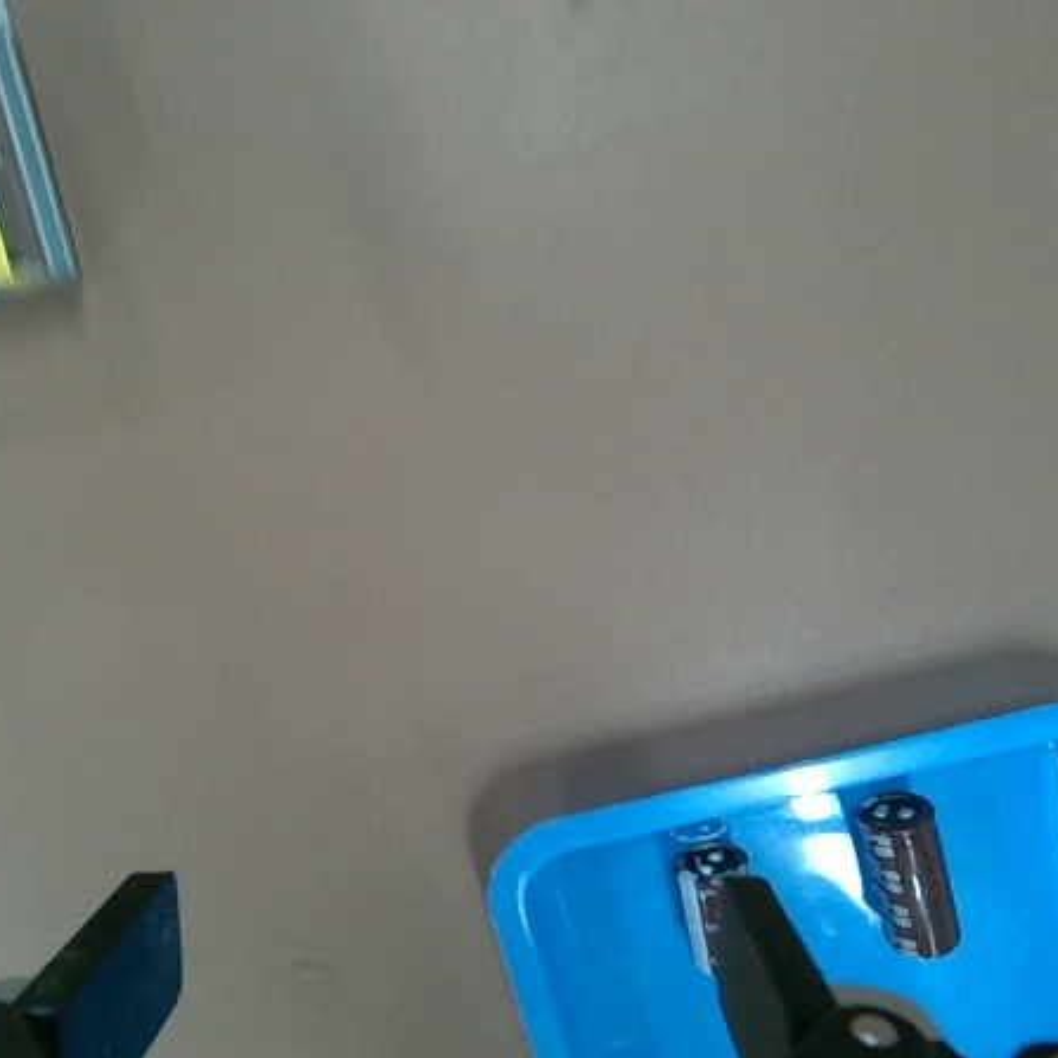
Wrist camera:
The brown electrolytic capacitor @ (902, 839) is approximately 2.8 centimetres in width.
